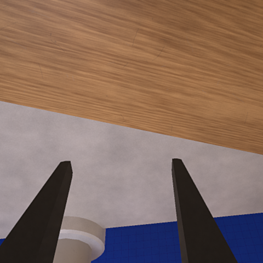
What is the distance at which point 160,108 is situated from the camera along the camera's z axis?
25.9 centimetres

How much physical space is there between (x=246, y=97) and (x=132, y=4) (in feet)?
0.400

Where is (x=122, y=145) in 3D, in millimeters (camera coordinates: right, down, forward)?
(-8, 14, 290)

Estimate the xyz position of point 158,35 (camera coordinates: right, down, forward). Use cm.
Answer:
(1.9, -6.7, 21.4)

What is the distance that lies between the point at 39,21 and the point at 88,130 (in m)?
0.103

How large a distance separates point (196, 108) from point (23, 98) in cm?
14.3

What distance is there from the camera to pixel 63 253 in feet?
1.163

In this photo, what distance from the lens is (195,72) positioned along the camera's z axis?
0.768ft

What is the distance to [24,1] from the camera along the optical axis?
0.652 ft

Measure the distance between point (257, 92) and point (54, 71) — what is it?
0.163 m

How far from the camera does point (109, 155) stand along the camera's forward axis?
0.299 meters

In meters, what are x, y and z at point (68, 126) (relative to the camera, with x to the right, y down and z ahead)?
(-0.056, -0.005, 0.273)

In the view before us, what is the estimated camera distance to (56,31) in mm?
212

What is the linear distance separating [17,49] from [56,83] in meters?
0.037

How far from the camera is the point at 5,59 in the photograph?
22.7 cm

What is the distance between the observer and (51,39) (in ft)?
0.709

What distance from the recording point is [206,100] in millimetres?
253
